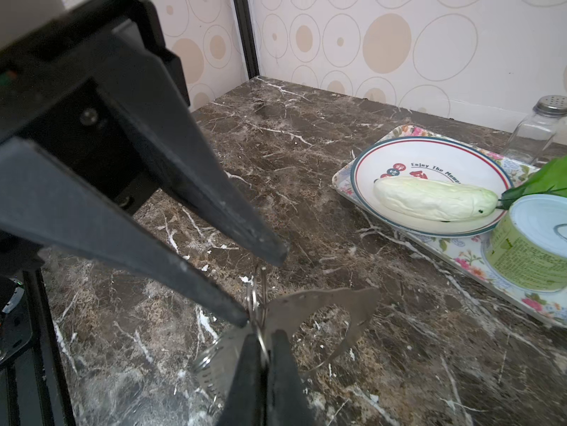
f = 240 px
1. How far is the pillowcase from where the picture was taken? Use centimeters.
No pillowcase in view
2. At which pixel can you see the white plate, and how far away, in centimeters?
424,155, 40.6 cm
3. What's the distance to the floral tray at 464,262 from the camera position? Use centimeters.
29.7 cm
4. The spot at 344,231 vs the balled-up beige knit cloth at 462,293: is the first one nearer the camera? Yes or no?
Can't see any balled-up beige knit cloth
5. Locate a green can with one point.
544,250
6. Locate a pale green vegetable and estimate the distance from the camera (centimeters).
434,200, 30.1 cm
